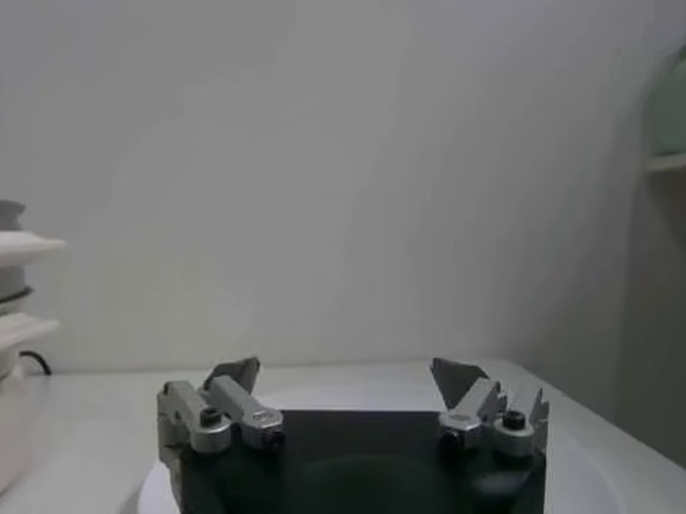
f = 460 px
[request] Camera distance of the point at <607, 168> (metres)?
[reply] 0.674m
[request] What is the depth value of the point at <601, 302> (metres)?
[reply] 0.693m
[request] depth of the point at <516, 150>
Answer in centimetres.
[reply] 65.6cm
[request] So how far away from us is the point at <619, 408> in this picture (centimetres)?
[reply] 71.3cm
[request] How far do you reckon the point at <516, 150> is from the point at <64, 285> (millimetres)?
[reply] 655mm
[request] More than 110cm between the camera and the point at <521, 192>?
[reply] nope
